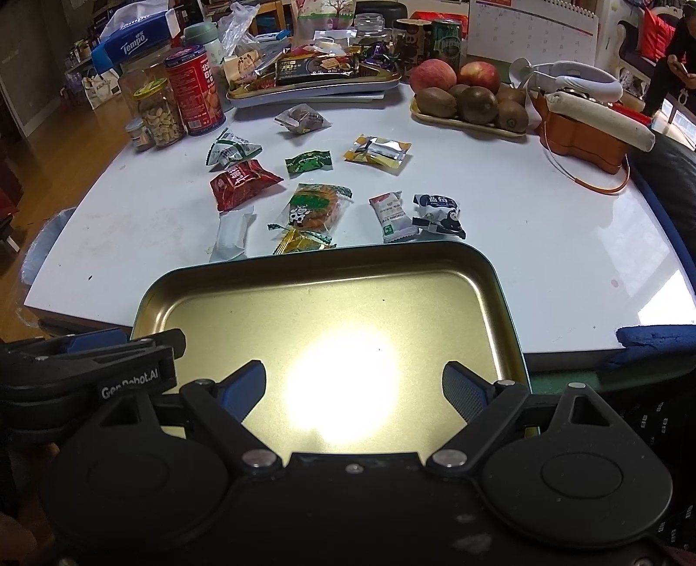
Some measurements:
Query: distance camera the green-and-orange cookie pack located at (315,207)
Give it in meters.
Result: 0.320 m
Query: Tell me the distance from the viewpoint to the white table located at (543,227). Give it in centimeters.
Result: 32.5 cm
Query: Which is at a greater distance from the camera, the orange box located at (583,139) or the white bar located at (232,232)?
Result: the orange box
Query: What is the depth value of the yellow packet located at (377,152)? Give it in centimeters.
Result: 38.4 cm
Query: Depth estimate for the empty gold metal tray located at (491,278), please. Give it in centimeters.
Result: 24.7 cm
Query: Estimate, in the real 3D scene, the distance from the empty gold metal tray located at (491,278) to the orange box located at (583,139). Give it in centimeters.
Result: 35.2 cm
